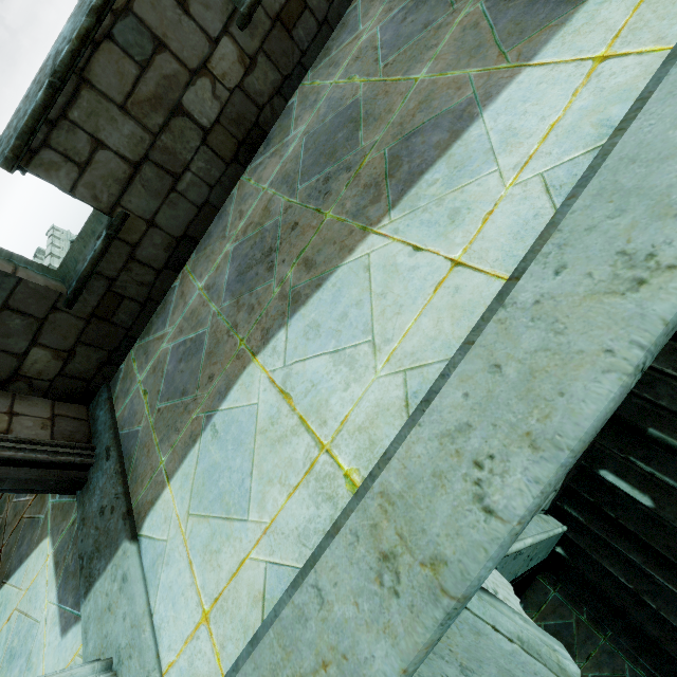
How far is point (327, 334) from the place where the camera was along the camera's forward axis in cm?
208

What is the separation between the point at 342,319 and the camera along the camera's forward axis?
205 cm

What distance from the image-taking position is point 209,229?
3.87 meters

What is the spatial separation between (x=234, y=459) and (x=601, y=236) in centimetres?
223

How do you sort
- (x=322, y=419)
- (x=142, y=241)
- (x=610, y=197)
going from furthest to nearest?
(x=142, y=241), (x=322, y=419), (x=610, y=197)

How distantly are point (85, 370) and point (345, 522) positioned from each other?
3.76 m

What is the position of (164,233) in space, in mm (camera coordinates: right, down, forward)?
(-1890, -1143, 3676)

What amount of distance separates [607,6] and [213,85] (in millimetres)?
3180

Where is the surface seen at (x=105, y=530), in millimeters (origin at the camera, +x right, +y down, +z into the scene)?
(-1904, 1568, 2764)

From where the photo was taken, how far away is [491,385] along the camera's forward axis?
1.31 metres

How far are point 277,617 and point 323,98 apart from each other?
13.1 feet

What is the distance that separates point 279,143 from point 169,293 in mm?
2058

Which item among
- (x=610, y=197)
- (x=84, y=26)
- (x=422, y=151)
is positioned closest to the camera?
(x=610, y=197)

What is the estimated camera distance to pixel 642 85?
4.78 feet

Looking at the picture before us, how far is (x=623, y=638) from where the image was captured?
4270mm

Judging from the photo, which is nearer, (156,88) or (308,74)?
(156,88)

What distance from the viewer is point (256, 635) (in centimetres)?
155

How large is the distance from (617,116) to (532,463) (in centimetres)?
153

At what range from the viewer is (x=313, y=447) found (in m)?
1.84

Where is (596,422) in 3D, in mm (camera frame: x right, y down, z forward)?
(836, 273, 1099)

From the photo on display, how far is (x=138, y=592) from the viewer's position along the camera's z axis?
2230 mm

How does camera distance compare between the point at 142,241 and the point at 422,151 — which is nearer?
the point at 422,151

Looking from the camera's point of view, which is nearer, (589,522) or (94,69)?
(94,69)
